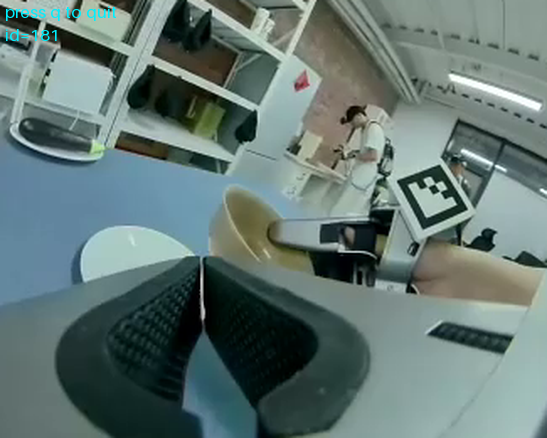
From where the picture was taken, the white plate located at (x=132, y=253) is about 11 inches away.
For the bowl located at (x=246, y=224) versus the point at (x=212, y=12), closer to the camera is the bowl located at (x=246, y=224).
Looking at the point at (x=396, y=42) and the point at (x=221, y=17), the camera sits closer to the point at (x=221, y=17).
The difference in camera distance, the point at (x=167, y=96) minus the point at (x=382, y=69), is -96 inches.
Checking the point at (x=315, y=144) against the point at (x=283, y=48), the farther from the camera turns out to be the point at (x=315, y=144).
